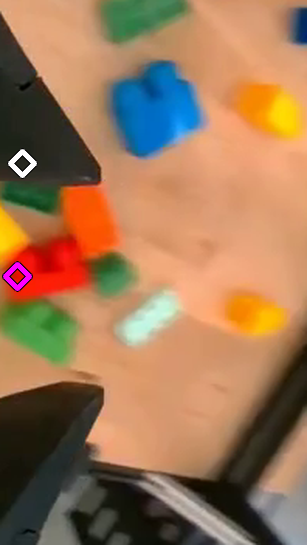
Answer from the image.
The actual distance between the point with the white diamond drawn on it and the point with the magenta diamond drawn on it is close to 31.9 cm.
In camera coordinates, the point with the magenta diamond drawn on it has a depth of 39.3 cm.
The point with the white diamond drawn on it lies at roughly 8.5 cm from the camera.
